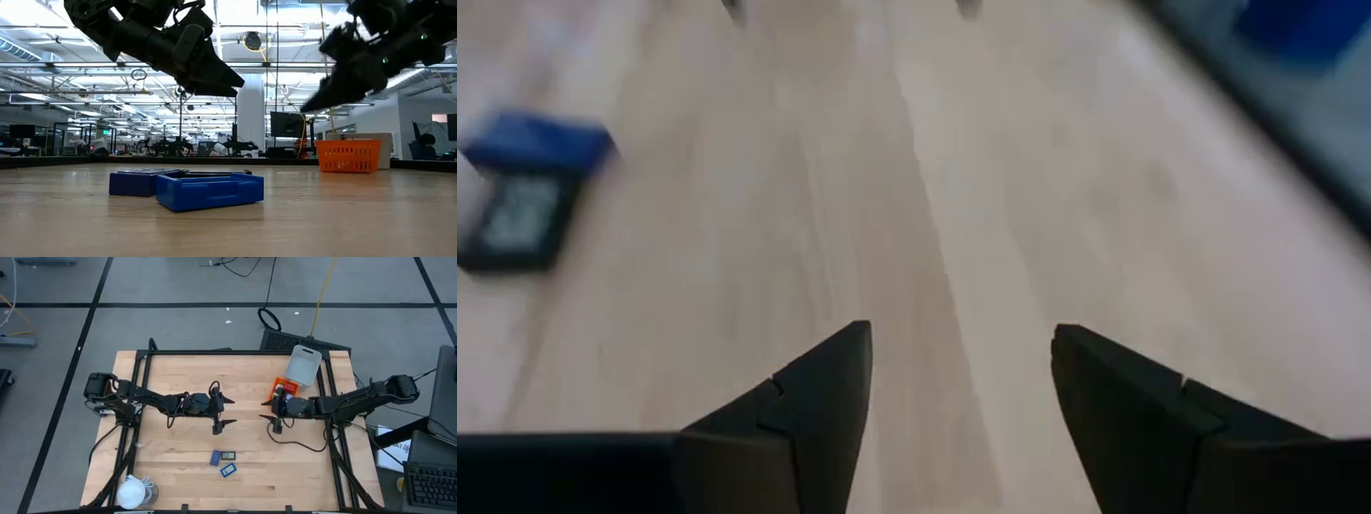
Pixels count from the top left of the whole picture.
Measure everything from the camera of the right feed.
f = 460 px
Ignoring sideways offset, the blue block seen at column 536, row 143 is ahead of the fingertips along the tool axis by 157 millimeters.
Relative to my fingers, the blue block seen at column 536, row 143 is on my left.
